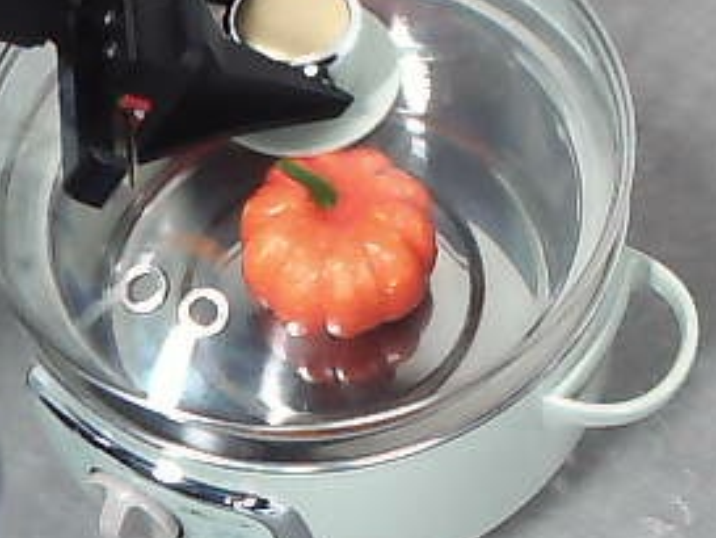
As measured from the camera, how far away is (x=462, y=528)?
45.3 cm

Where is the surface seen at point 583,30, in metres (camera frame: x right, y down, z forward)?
(0.088, -0.093, 0.455)

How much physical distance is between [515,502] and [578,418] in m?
0.078

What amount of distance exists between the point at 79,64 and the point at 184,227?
0.624 ft

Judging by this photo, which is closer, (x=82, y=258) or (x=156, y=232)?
(x=82, y=258)

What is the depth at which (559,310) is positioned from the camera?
0.419 metres

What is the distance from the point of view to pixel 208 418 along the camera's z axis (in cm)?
39.4

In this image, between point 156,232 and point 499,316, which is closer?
point 499,316

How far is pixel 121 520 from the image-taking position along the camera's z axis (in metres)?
0.421

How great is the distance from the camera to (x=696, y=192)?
1.929 ft

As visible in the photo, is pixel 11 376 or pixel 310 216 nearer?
pixel 310 216

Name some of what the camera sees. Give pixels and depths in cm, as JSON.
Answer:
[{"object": "orange pumpkin", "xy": [337, 240], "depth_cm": 45.9}, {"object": "pot", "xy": [347, 497], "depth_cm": 39.9}]

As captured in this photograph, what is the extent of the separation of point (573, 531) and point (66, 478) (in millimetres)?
221

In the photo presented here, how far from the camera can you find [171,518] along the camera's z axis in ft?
1.383

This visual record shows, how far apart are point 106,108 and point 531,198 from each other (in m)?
0.211

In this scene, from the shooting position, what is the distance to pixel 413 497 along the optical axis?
40.8 cm

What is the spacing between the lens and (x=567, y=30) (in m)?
0.458

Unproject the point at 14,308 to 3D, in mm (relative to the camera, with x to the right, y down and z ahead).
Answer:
(-118, 13, 417)
